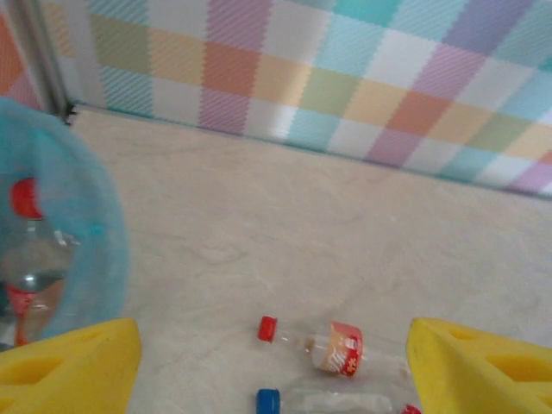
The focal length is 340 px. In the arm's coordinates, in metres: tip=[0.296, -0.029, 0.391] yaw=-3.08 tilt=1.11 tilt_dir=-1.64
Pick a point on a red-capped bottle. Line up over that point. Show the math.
Red-capped bottle: pixel (29, 259)
Going straight down, the gripper lands: below the image
Gap right in the image ≈ -0.154 m
Gap up in the image ≈ 0.103 m
Image right, in the arm's axes = (cos(yaw), sin(yaw)) = (cos(-3.08), sin(-3.08)) = (-0.998, -0.062)
Image up, in the arm's axes = (-sin(yaw), cos(yaw)) = (0.062, -0.998)
Move = gap right × image right + gap up × image up = -0.154 × (-0.998, -0.062) + 0.103 × (0.062, -0.998) = (0.160, -0.093) m
New position = tip + move = (0.296, -0.029) + (0.160, -0.093) = (0.456, -0.122) m
Distance to move = √(0.160² + (-0.093)²) = 0.185 m
Lined up before moving (within 0.02 m)? 0.185 ≥ 0.02, so no
